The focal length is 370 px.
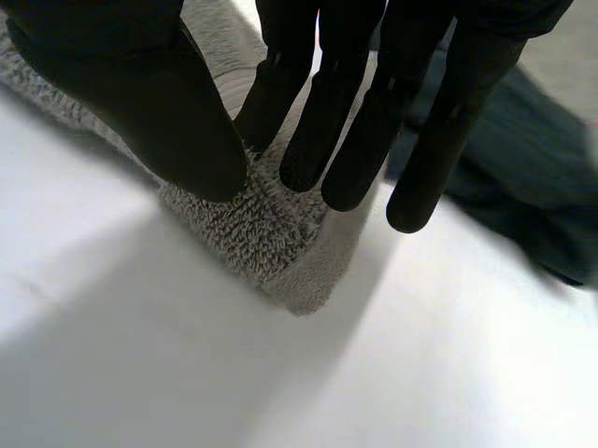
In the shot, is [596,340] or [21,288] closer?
[21,288]

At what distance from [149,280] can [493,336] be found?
0.165m

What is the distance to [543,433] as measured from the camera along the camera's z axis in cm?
15.8

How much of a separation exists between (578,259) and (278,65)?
20.9 centimetres

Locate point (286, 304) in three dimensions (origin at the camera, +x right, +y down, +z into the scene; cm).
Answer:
(-0.4, 3.1, 13.8)

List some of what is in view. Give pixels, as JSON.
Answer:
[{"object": "towel", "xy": [262, 233]}]

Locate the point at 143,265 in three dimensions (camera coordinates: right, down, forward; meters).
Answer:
(-0.050, 0.015, 0.120)

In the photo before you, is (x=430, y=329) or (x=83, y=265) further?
(x=430, y=329)

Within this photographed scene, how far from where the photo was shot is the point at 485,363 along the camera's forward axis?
168 millimetres

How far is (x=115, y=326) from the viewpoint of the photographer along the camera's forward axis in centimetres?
10.6

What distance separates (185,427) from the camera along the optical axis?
0.100m

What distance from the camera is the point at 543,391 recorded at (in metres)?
0.175

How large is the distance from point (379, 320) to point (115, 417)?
103 millimetres

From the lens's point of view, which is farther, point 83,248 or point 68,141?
point 68,141

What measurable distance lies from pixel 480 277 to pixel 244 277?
14.8cm

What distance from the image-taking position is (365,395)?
0.424 ft

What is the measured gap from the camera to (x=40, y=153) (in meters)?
0.128

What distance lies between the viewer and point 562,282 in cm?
24.7
